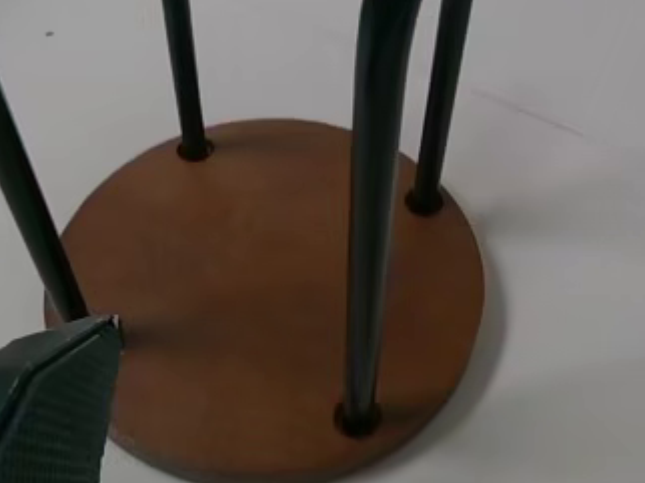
I want to know how far the spot at (167,445) is from the camera. Give it in centimetres.

16.5 cm, roughly.

Which has the larger depth value, the spot at (313,409) or the spot at (55,343)?

The spot at (313,409), it's more distant.

Depth check: which is nearer the camera, the spot at (89,361) or the spot at (233,463)?

The spot at (89,361), it seems.

